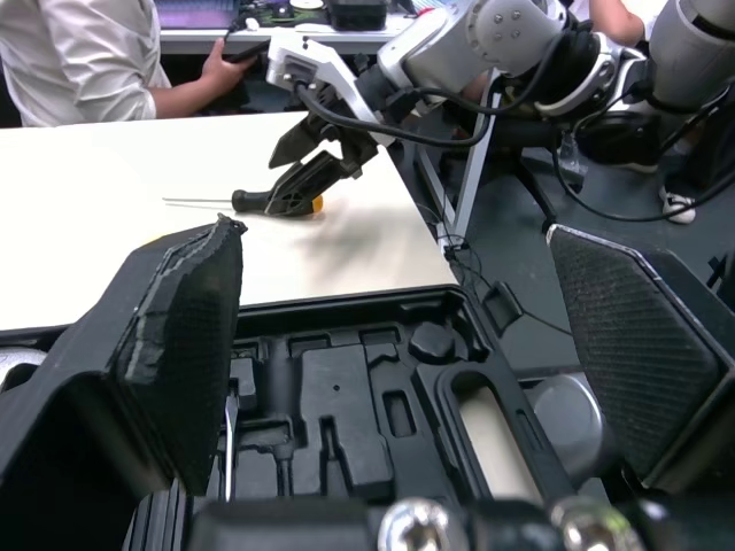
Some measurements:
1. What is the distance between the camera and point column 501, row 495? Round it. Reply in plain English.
The estimated depth of point column 501, row 495 from the camera is 23 centimeters.
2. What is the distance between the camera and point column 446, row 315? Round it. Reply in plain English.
The estimated depth of point column 446, row 315 from the camera is 32 centimeters.
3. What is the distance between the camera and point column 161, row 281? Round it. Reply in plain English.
The estimated depth of point column 161, row 281 from the camera is 6 centimeters.
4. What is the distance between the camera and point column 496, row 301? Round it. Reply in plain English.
The estimated depth of point column 496, row 301 from the camera is 31 centimeters.
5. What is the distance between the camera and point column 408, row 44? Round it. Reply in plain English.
The estimated depth of point column 408, row 44 from the camera is 33 centimeters.
